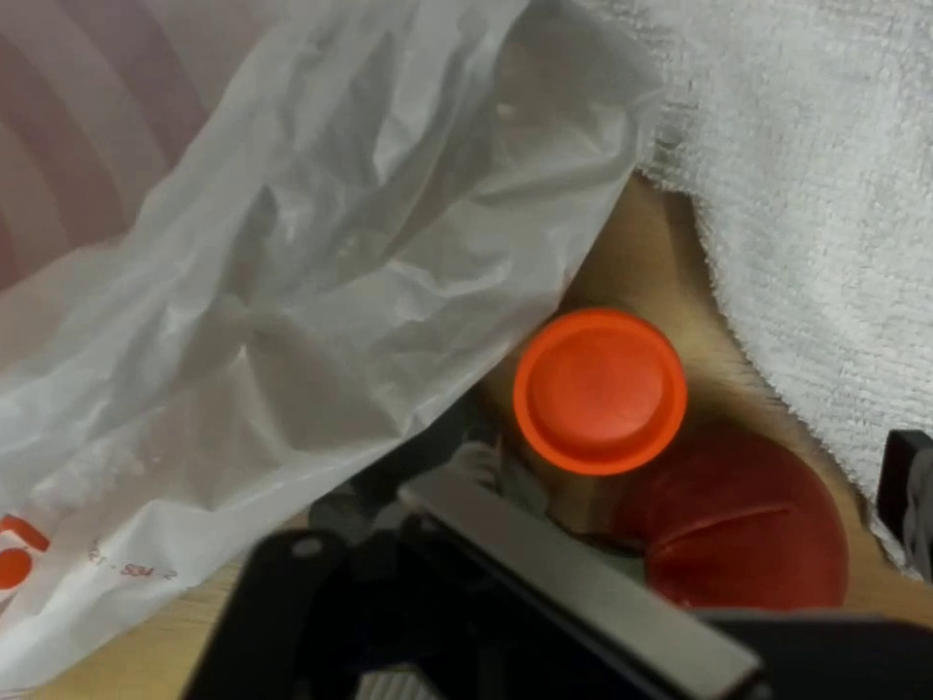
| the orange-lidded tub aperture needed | 0.049 metres |
